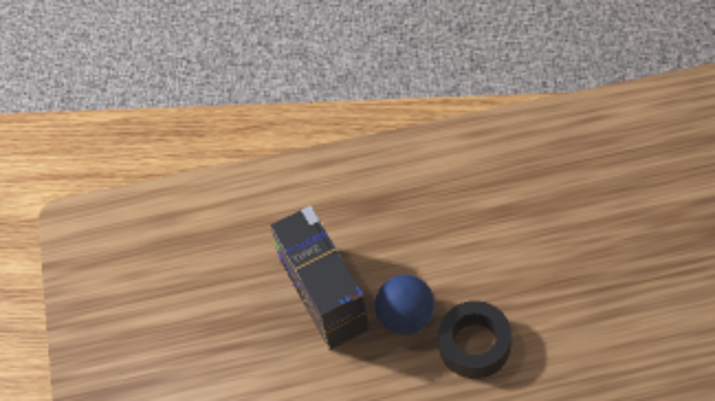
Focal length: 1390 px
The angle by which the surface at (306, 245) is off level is 0°.
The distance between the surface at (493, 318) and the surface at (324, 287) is 4.9 inches.
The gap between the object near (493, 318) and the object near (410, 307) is 0.3 inches.
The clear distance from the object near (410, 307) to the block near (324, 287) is 0.3 inches.
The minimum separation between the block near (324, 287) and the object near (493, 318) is 2.0 inches.
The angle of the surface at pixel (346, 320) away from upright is 0°.
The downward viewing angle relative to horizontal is 59°.
